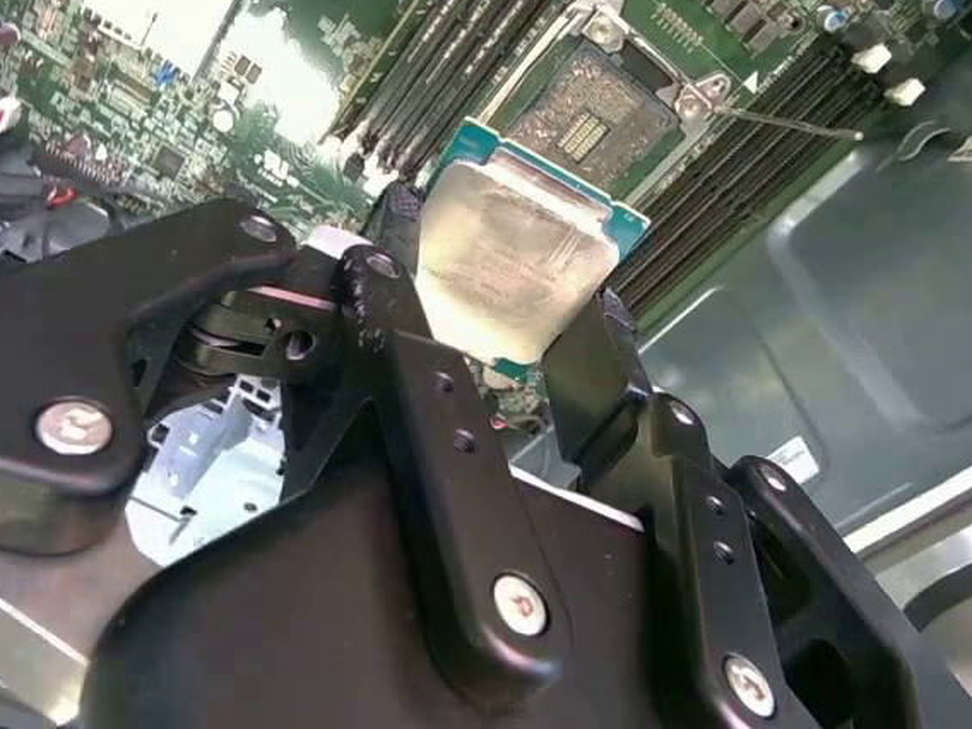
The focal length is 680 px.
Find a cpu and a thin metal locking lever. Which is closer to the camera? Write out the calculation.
Cpu: at (507, 257), depth ~ 14.3 cm
Thin metal locking lever: at (782, 125), depth ~ 26.7 cm
Compare the depths: 14.3 < 26.7
Answer: cpu
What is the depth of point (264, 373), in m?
0.103
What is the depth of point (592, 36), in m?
0.248
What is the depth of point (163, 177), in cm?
29.0
